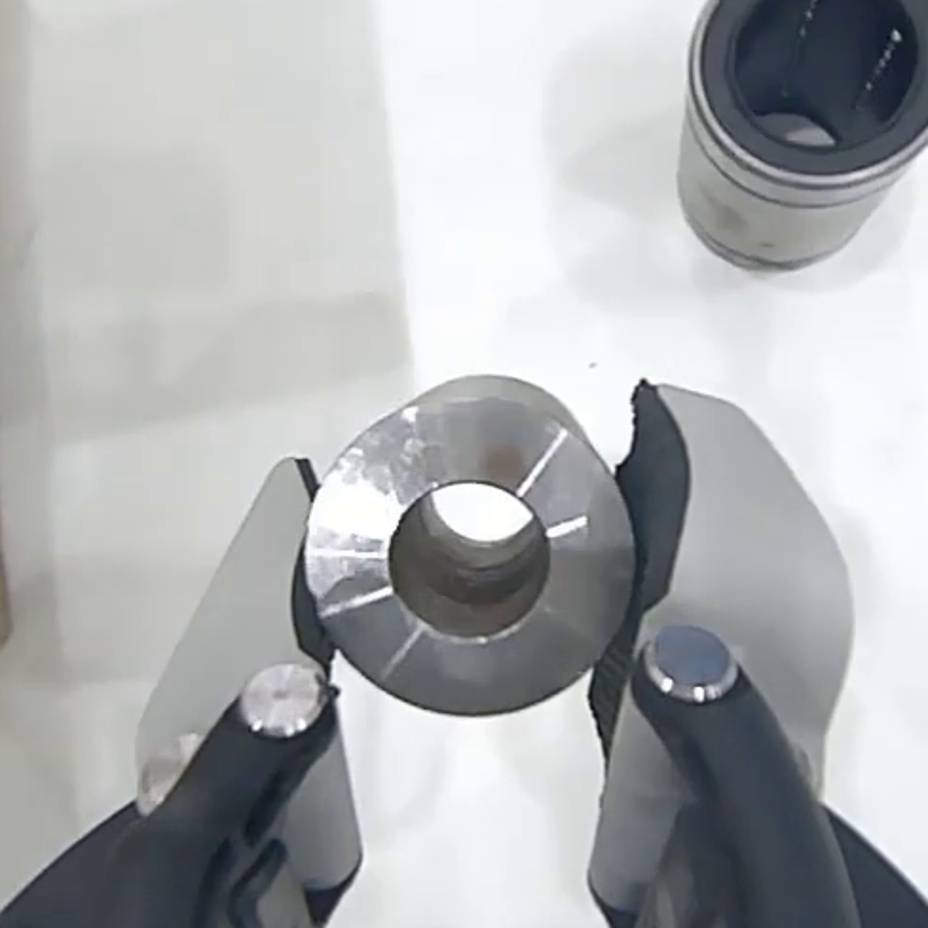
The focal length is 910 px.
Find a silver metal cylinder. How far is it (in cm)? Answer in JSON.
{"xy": [828, 55], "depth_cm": 20.1}
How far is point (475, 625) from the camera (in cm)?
9.9
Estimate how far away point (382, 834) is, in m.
0.255
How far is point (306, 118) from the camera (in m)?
0.261
